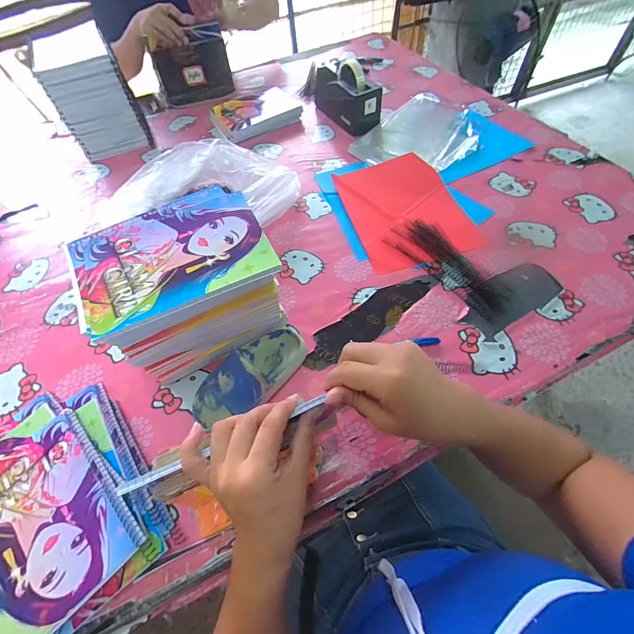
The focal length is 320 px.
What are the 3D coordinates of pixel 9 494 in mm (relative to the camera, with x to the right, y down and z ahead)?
(-345, 199, 362)

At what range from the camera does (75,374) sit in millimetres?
491

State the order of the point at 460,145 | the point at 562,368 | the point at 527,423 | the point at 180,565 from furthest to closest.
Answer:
the point at 460,145
the point at 562,368
the point at 180,565
the point at 527,423

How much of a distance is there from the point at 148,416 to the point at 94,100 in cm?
73.5

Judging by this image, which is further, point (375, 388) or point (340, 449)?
point (340, 449)

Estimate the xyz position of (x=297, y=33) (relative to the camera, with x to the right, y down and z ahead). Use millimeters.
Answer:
(-97, -1391, 1583)

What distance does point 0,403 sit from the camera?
1.562 ft

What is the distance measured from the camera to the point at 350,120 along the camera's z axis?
780mm

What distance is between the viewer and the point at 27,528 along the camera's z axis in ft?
1.123

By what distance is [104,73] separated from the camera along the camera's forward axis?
700 millimetres

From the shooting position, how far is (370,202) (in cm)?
65.3

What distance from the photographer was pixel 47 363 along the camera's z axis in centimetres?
50.5

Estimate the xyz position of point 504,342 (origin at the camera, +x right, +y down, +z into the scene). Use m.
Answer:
(0.273, 0.037, 0.468)

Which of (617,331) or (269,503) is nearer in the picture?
(269,503)

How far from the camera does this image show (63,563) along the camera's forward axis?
325 millimetres

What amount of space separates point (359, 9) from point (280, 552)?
2.243 metres

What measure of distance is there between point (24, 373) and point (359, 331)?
1.723 ft

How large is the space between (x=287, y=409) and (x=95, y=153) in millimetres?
882

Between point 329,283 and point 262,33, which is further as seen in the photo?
point 262,33

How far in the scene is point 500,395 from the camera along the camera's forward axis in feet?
1.411

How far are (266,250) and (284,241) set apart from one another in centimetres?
26.2

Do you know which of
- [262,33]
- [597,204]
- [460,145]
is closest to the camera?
[597,204]

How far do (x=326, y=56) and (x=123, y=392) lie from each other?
3.892ft
